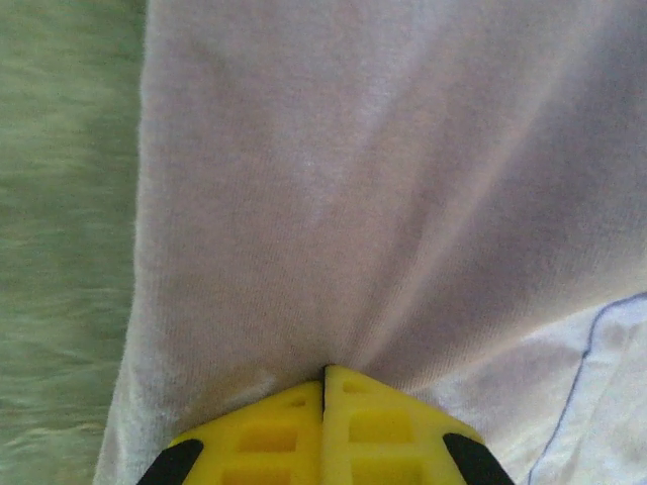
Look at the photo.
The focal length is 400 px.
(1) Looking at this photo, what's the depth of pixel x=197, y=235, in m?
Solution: 0.069
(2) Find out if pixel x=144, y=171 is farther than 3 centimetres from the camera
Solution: yes
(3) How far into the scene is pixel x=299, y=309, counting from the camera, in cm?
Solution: 8.0
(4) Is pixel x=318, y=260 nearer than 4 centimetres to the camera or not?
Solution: no
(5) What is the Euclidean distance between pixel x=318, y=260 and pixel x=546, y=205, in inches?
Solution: 2.3
